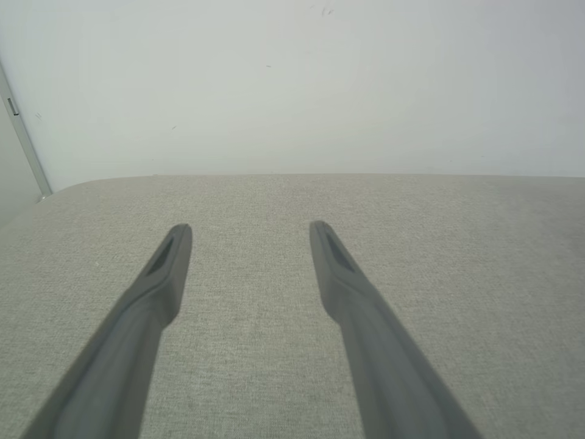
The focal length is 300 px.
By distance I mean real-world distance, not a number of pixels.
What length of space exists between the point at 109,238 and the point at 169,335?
0.167 meters

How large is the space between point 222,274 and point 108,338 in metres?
0.222

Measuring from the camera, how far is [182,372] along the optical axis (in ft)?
0.672

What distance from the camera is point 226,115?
630 millimetres

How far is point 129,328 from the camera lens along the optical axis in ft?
0.215

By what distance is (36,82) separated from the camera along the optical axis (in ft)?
1.873

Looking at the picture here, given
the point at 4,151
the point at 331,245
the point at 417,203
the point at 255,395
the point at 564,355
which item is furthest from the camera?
the point at 4,151

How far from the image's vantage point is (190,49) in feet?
1.832

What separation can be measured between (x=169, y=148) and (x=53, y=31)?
31.5 cm

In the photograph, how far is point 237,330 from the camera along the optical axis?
9.18 inches

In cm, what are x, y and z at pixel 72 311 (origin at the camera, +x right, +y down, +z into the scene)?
(-18.7, 7.9, 23.8)

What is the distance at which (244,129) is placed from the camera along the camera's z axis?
2.122 ft

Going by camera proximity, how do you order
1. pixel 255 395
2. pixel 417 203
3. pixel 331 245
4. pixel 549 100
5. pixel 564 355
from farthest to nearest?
pixel 549 100 → pixel 417 203 → pixel 564 355 → pixel 255 395 → pixel 331 245

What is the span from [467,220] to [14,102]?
2.928ft

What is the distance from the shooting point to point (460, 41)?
57.6 centimetres

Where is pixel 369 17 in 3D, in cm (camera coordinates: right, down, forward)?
(14.3, -37.4, 54.7)

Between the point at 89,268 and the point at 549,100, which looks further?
the point at 549,100

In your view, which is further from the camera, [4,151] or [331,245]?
[4,151]

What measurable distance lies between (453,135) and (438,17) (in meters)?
0.236

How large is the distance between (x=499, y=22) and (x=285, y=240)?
0.605m

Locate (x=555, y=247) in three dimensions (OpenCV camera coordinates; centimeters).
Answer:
(27.8, 2.9, 33.2)

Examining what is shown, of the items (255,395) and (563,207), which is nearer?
(255,395)

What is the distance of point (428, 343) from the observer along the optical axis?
23.3 centimetres
